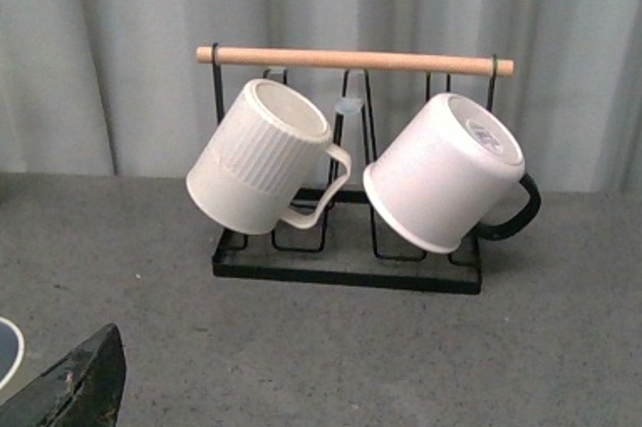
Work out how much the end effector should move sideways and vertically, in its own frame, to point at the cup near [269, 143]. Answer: left by 54 mm, down by 140 mm
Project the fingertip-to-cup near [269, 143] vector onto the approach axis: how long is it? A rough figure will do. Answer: 358 mm
